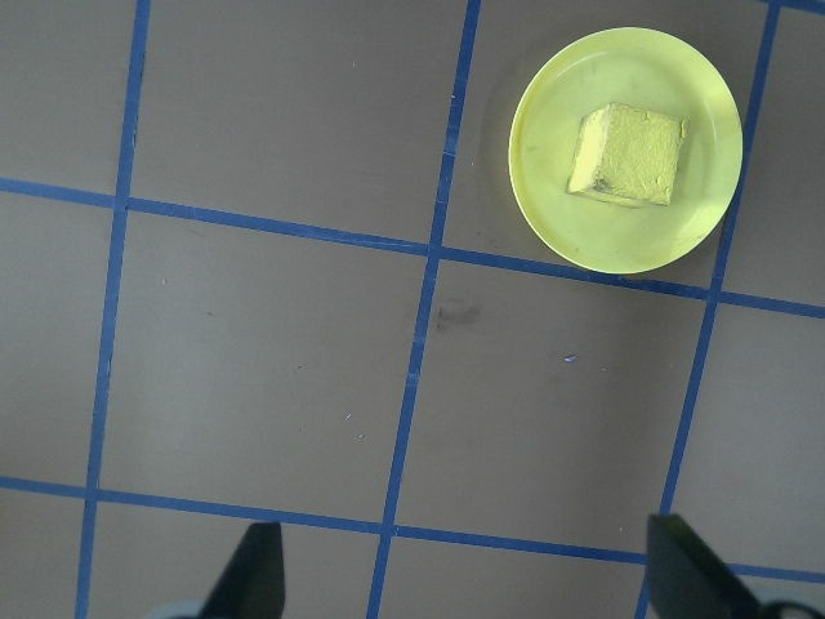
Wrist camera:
What does the yellow plate measure across? About 18.4 cm.
What's the distance from my viewpoint to the yellow plate? About 46.7 cm.
